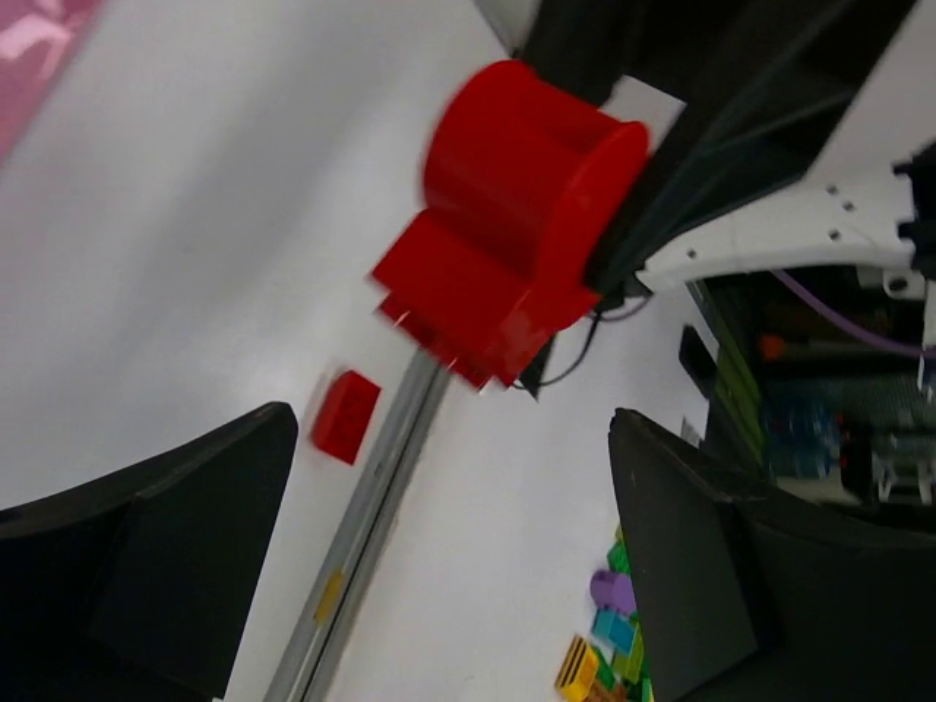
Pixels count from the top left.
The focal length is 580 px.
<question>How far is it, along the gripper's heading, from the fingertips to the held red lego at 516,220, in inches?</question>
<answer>approx. 0.3 in</answer>
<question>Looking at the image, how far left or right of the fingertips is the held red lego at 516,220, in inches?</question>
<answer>right by 0.6 in</answer>
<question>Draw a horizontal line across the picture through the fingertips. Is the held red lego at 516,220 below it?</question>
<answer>no</answer>
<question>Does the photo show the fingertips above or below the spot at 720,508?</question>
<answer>above</answer>
